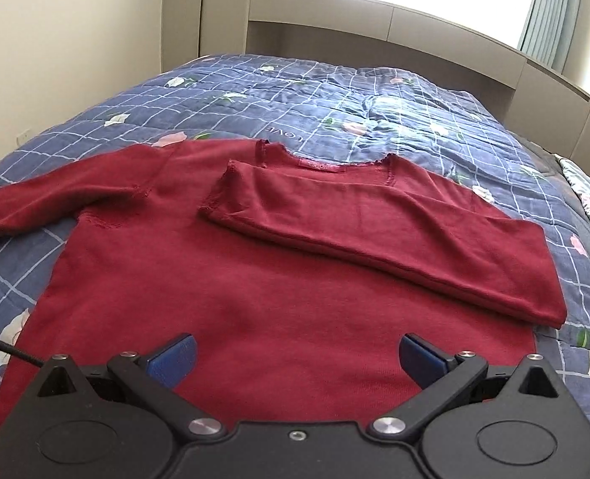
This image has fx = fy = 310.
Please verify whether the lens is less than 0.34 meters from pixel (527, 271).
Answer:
Yes.
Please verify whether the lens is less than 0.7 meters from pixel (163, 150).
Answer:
Yes.
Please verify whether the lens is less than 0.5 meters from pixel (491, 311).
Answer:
Yes.
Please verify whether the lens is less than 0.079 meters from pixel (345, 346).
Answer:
No.
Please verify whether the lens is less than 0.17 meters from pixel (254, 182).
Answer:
No.
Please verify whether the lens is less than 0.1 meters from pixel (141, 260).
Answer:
No.
